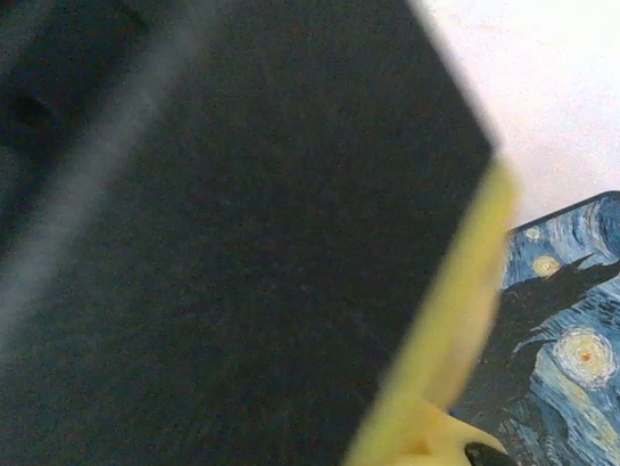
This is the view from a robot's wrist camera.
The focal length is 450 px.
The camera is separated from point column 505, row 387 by 176mm.
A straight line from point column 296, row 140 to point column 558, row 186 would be 312mm long.
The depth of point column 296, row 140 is 36mm.
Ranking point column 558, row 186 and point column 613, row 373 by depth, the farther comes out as point column 558, row 186.
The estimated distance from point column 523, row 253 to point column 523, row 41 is 241mm.
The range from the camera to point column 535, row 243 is 201mm.
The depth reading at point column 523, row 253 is 200mm.
